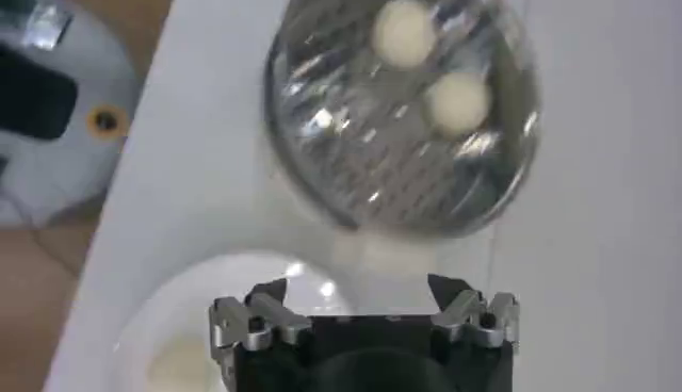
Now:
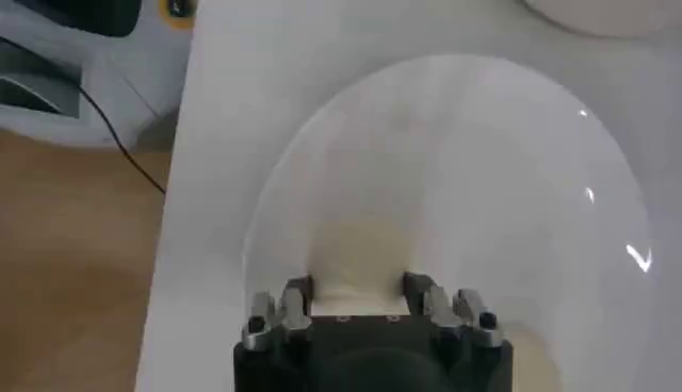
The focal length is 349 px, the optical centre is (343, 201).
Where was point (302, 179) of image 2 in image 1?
[152, 316]
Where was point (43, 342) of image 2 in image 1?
out of view
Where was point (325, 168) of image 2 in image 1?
[167, 309]
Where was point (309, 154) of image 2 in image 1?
[157, 303]
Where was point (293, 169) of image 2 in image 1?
[146, 312]
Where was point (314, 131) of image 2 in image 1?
[161, 291]
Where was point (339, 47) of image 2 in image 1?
[186, 236]
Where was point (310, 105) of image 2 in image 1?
[164, 270]
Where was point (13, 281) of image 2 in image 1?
out of view
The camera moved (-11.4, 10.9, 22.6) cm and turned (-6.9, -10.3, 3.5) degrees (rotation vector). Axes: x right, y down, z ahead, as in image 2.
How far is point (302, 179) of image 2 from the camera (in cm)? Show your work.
In image 1: (152, 316)
Lens distortion: small
Without the rotation = (152, 316) rotated by (6.9, 10.3, -3.5) degrees = (237, 273)
Disparity in y = 273 - 179 = 94 px
Pixels from centre = 273 - 201 = 72 px
Depth = (focal length * move down - pixels from centre * move ahead) / disparity = (349 * 10.9 - 72 * 22.6) / 94 = (3804.1 - 1627.2) / 94 = 2176.9 / 94 = 23.2 cm
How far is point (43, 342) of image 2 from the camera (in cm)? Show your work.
In image 1: out of view, so can't triangulate
Depth by eye: about 85.9 cm
